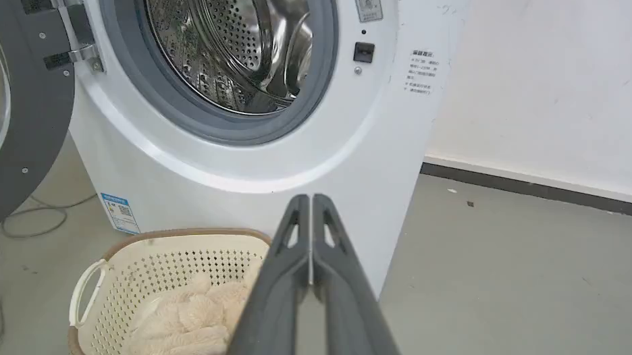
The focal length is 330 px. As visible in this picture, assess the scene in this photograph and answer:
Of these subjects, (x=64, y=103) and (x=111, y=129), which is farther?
(x=111, y=129)

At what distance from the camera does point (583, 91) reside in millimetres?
797

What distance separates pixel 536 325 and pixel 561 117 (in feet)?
1.693

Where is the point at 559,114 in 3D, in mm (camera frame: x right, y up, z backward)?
(608, 158, -836)

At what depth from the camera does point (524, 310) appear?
67.7cm

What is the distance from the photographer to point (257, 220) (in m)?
0.585

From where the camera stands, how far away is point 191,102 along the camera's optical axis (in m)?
0.566

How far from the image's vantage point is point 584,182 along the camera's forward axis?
91.4 cm

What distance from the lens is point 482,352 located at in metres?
0.600

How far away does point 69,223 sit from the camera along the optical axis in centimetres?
79.3

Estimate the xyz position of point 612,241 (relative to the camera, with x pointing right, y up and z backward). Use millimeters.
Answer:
(768, -165, -851)

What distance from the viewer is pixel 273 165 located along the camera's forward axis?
1.723 ft

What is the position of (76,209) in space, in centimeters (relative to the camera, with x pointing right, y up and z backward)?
(-63.1, -8.4, -83.4)

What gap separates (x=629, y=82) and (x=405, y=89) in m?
0.738

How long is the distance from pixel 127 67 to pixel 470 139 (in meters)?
0.840

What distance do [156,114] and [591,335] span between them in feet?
2.985

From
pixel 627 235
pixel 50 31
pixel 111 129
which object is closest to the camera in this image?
pixel 50 31

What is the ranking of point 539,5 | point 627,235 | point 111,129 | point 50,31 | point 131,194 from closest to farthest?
point 50,31, point 111,129, point 131,194, point 539,5, point 627,235

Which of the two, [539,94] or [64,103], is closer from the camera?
[64,103]

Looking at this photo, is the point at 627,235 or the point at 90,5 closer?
the point at 90,5

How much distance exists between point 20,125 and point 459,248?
0.871m

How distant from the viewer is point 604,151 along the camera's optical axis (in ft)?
2.819

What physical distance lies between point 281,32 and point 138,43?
0.366 m
